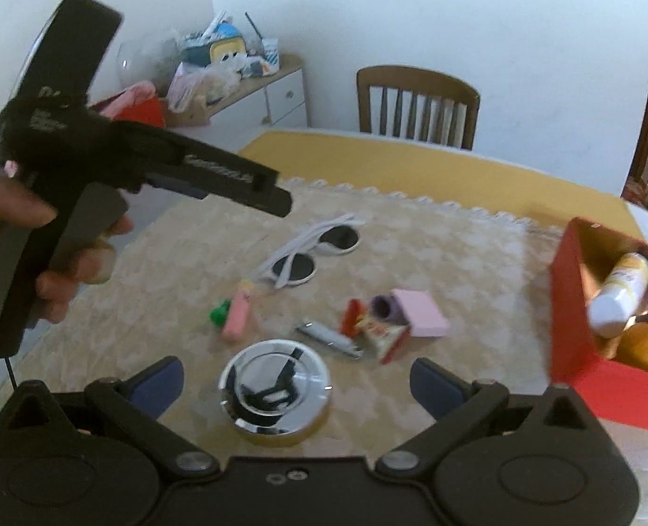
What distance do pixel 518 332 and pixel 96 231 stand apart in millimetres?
326

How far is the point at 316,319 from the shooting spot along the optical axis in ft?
0.972

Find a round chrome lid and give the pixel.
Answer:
(276,388)

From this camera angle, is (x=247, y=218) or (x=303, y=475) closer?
(x=303, y=475)

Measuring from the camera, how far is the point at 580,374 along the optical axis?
18.9 centimetres

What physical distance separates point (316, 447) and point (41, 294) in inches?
7.53

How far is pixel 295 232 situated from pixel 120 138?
0.267 meters

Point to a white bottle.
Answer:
(618, 295)

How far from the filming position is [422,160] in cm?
51.0

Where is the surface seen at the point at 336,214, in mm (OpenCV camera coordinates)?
(15, -57, 411)

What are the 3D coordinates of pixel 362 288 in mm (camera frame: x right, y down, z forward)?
(36, 23, 321)

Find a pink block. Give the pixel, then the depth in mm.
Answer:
[421, 318], 262 mm

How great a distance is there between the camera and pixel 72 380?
0.808ft

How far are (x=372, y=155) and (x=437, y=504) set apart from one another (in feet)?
1.735

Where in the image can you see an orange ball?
(644, 346)

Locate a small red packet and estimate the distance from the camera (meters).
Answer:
(381, 332), 0.259 meters

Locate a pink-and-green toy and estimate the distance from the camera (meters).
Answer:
(233, 316), 0.285 meters

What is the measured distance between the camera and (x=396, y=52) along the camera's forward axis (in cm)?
101.7

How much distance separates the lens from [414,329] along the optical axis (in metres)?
0.252

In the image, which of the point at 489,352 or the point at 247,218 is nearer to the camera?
the point at 489,352

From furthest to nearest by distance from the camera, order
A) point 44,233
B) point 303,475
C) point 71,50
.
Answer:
point 44,233
point 71,50
point 303,475

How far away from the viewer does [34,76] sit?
0.288 ft

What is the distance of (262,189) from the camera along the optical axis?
0.171 metres
